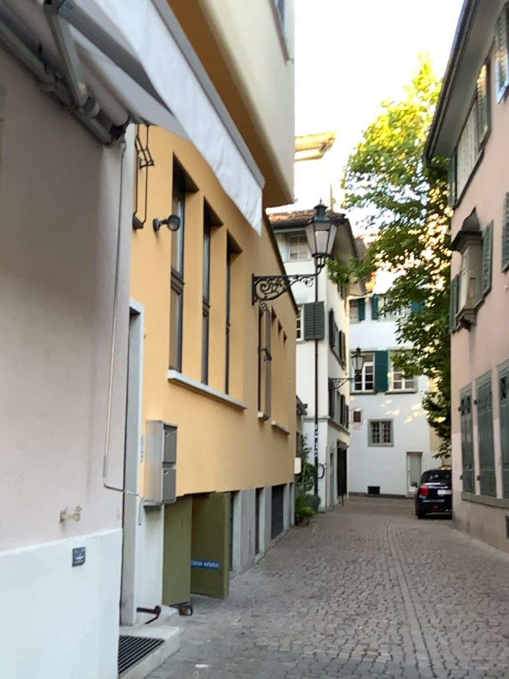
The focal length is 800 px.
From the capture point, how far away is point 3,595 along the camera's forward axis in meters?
2.93

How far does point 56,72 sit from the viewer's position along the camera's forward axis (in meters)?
3.34

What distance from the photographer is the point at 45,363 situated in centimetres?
334

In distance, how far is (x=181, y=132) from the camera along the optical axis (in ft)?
8.40

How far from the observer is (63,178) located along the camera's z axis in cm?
362

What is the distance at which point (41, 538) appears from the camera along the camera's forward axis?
326 centimetres

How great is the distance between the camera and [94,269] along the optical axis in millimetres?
3897

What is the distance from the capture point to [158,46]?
230 centimetres

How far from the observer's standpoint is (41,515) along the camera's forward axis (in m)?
3.28
